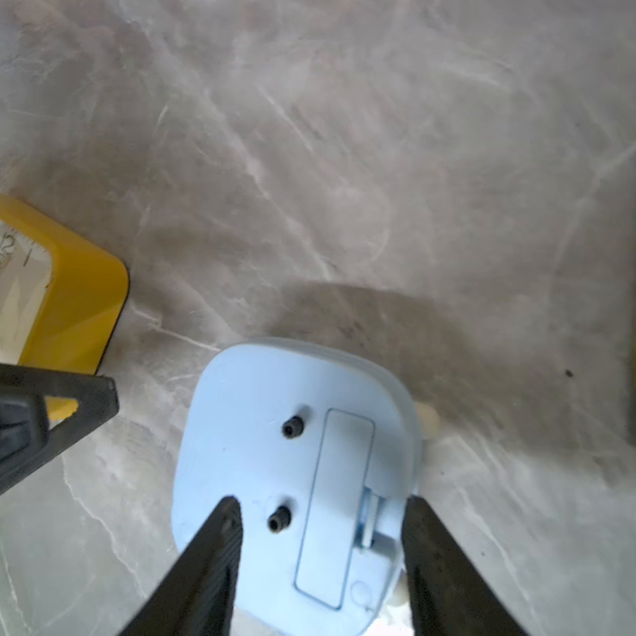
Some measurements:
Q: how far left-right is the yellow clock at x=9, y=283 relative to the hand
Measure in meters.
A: left: 0.182
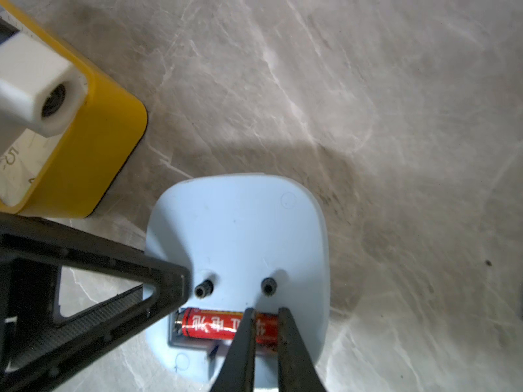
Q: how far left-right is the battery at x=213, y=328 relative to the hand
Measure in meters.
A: left: 0.024
